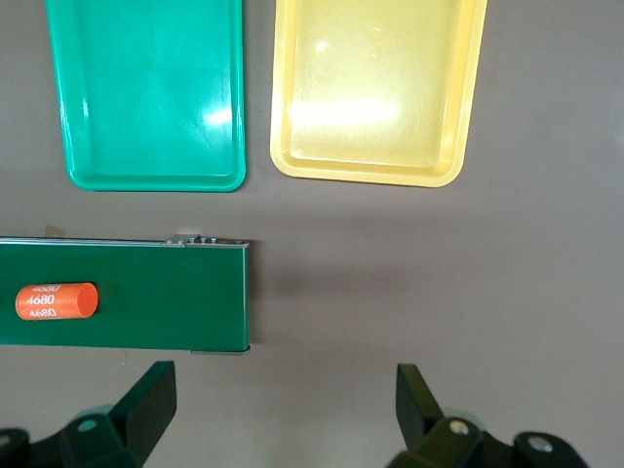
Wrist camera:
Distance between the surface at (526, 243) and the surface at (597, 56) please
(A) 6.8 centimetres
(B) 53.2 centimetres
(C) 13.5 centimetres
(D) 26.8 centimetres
(D) 26.8 centimetres
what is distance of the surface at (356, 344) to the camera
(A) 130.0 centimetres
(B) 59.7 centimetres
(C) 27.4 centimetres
(B) 59.7 centimetres
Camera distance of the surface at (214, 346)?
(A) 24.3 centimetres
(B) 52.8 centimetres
(B) 52.8 centimetres
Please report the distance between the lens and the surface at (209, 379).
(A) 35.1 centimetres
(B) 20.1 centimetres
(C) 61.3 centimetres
(C) 61.3 centimetres
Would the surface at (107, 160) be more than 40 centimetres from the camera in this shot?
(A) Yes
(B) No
(A) Yes
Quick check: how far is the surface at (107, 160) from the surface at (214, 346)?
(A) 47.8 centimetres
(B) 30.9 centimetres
(B) 30.9 centimetres
